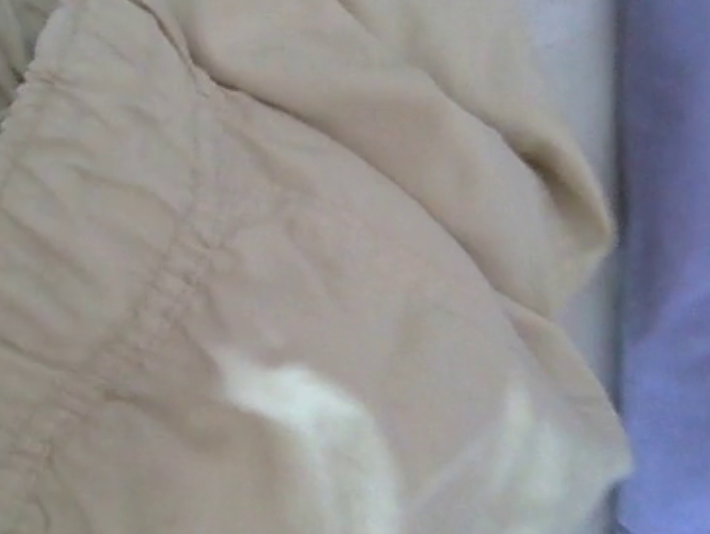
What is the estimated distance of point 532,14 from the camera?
248 millimetres

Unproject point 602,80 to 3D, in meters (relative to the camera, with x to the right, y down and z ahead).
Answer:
(0.082, -0.062, 0.268)

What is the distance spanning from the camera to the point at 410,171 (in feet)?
0.671

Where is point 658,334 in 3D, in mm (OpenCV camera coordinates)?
(102, 23, 270)

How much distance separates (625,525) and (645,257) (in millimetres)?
99

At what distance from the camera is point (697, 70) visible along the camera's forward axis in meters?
0.270

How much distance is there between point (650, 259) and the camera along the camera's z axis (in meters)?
0.273

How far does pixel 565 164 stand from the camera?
0.242 meters

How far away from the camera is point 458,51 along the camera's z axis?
0.227m

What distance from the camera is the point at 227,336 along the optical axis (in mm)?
170

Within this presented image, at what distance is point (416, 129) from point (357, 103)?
0.059 ft

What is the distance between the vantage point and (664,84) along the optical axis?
0.268 m

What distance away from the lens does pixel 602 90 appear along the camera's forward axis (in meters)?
0.268

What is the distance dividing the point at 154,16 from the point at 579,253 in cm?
15.8

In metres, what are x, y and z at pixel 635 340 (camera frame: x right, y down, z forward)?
(0.096, 0.026, 0.274)
